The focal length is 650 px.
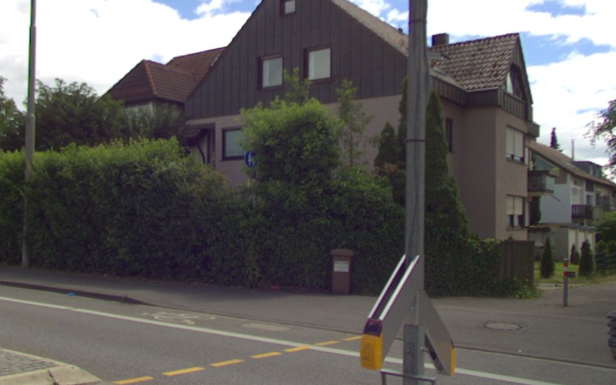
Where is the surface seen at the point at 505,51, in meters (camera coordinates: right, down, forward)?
(7.83, -5.51, 27.60)

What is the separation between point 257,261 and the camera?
1393 cm

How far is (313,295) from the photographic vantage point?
13.1 meters

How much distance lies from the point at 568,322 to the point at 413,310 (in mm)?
2354

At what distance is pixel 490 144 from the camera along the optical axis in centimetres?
2644

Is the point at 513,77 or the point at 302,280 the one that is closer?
the point at 302,280

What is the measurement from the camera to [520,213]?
29759 millimetres

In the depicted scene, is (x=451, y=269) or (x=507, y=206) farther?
(x=507, y=206)

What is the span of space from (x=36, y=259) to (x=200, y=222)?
7.38 m

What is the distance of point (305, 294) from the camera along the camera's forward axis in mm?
13058

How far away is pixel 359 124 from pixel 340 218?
2743mm

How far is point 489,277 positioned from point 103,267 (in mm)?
9654

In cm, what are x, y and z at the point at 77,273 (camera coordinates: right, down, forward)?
(-624, 215, 1690)

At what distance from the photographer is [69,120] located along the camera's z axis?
76.3ft

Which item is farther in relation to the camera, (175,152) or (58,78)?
(58,78)

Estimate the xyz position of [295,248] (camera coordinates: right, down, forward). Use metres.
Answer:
(-0.30, 1.17, 13.97)

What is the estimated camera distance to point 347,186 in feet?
46.8

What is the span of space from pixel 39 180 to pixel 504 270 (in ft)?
40.4

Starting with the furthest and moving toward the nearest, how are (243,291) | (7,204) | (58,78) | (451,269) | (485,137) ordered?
(485,137), (58,78), (7,204), (451,269), (243,291)

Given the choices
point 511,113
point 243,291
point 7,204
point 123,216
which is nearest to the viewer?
point 243,291

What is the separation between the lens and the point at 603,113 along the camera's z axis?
16042 millimetres

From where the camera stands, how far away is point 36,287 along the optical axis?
14.6 metres

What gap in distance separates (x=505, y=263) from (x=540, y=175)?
808 inches
